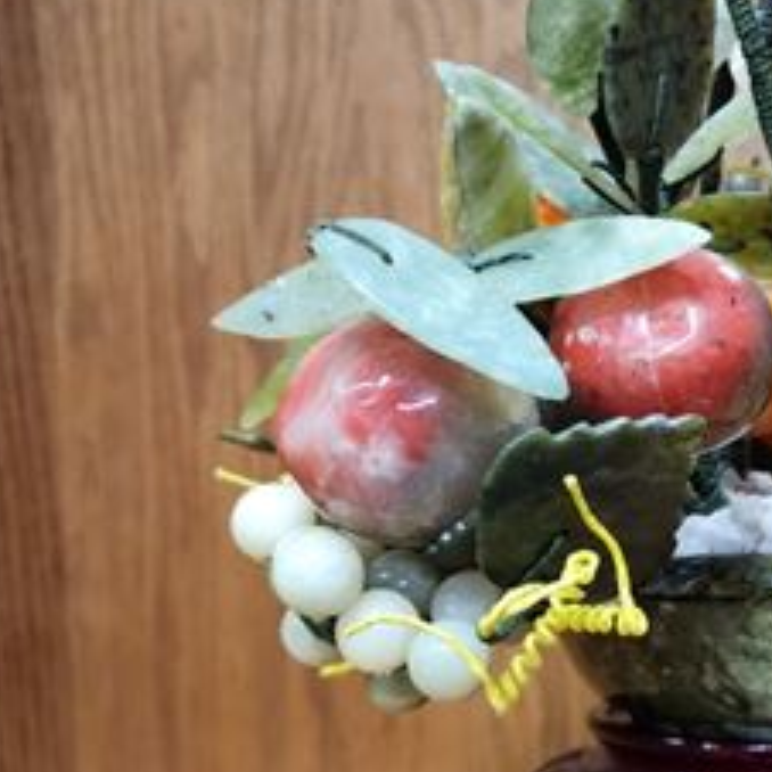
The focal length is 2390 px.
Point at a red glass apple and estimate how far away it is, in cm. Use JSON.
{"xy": [391, 432], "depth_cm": 42.9}
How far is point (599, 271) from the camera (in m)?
0.435
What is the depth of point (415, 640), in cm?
43.7
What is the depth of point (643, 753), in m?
0.506
